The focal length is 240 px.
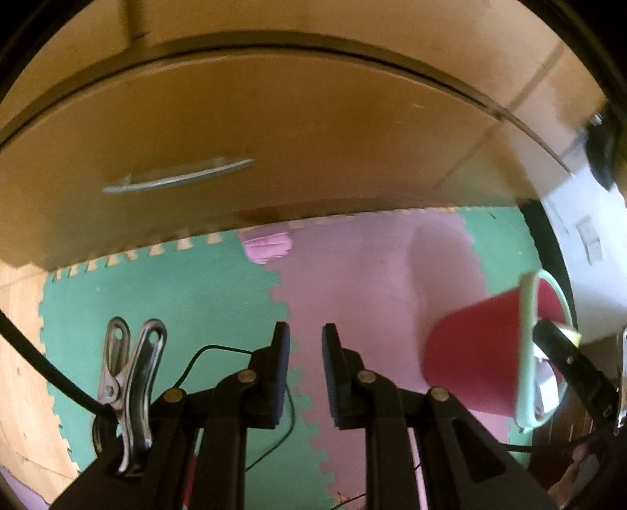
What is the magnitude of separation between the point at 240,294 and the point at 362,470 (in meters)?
0.41

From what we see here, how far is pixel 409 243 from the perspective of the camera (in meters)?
0.49

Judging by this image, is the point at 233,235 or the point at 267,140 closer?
the point at 267,140

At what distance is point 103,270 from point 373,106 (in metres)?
0.50

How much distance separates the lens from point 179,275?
37.6 centimetres

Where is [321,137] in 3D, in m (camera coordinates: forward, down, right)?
(0.210, -0.126, 0.017)

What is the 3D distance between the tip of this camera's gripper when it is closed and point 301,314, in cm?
27.3

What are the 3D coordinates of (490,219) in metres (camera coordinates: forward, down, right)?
(0.617, -0.161, 0.625)

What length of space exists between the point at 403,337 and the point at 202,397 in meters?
0.43

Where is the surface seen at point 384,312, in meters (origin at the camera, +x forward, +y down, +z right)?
(0.430, 0.086, 0.152)

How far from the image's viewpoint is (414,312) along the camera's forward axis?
0.44 meters

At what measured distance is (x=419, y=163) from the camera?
0.28 m

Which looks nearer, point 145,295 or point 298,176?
point 298,176

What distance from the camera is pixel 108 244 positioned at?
30.6 centimetres

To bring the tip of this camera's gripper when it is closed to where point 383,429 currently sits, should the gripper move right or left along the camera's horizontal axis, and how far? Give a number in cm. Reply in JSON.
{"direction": "right", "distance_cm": 2.3}

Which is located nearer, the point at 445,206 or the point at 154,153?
the point at 154,153

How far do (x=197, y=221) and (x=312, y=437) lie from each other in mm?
404

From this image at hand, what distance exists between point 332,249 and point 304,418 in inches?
12.08

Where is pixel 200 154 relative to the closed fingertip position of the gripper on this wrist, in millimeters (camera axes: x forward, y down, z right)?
(58, -138, -94)

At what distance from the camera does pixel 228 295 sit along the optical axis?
385 mm

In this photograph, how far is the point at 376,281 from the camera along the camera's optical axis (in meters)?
0.45

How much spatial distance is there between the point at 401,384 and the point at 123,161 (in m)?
0.53

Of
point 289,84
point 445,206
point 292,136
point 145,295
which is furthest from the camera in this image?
point 445,206

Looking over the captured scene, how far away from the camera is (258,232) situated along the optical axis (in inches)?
15.82

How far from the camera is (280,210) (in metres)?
0.39

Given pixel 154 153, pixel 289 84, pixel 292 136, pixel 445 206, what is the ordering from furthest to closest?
pixel 445 206
pixel 292 136
pixel 154 153
pixel 289 84

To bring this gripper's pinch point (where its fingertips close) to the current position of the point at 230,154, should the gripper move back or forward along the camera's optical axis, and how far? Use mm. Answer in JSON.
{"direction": "forward", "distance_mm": 71}
